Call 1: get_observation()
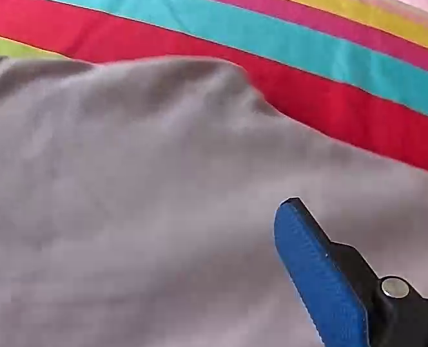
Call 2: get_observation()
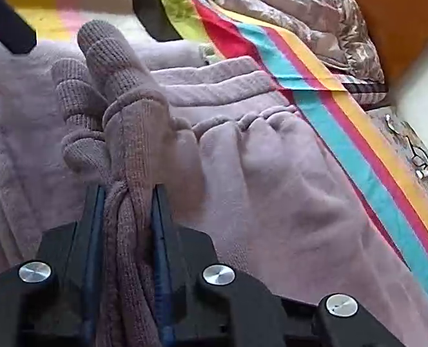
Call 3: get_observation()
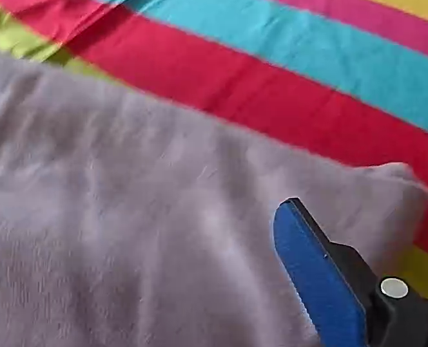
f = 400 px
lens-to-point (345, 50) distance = 250 millimeters.
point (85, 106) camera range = 192 millimeters.
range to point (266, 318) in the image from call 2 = 71 millimeters.
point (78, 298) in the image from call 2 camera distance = 75 millimeters.
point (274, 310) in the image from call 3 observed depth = 130 millimeters.
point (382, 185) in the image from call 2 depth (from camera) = 432 millimeters.
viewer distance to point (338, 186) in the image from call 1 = 217 millimeters.
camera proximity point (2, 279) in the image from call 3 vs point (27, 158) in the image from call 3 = Point (2, 279) in the image from call 3.
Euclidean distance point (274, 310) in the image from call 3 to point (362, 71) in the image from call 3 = 171 millimeters.
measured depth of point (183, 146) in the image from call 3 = 178 millimeters.
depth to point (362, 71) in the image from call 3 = 238 millimeters.
